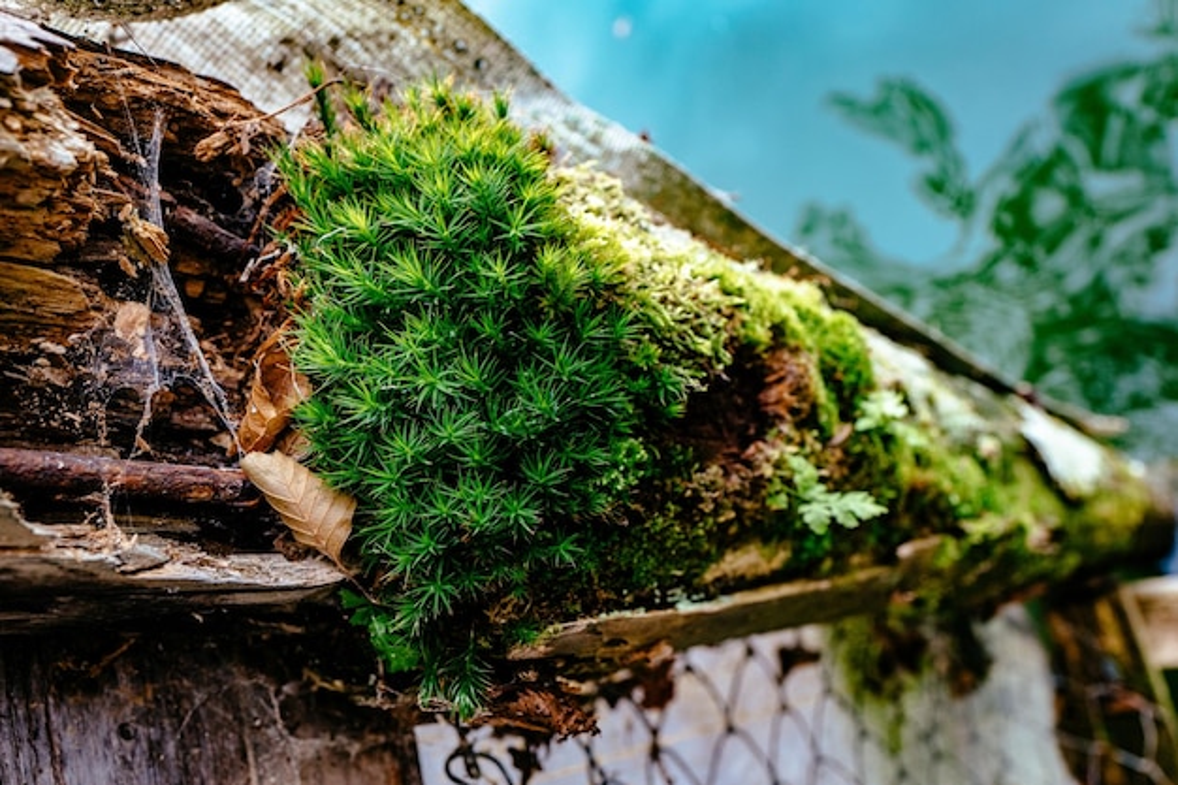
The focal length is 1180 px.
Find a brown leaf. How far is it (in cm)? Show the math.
Position in the image: (271, 396)
Opposite edges: (256, 450), (285, 330)
Span in the image = sqrt((285 - 256)^2 + (450 - 330)^2) = 123 px
Actual span: about 4.3 cm
Depth = focal length * actual span / span in the image = 1180 * 4.3 / 123 = 41.3 cm
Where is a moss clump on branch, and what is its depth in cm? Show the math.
Position in the image: (573, 394)
Opposite edges: (302, 270), (1002, 512)
Span in the image = sqrt((1002 - 302)^2 + (512 - 270)^2) = 741 px
Actual span: about 26.0 cm
Depth = focal length * actual span / span in the image = 1180 * 26.0 / 741 = 41.4 cm
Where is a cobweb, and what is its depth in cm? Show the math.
Position in the image: (151, 317)
Opposite edges: (125, 98), (151, 448)
Span in the image = sqrt((151 - 125)^2 + (448 - 98)^2) = 351 px
Actual span: about 12.1 cm
Depth = focal length * actual span / span in the image = 1180 * 12.1 / 351 = 40.7 cm
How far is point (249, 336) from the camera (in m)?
0.436
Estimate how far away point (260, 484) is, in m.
0.398
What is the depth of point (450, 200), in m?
0.395
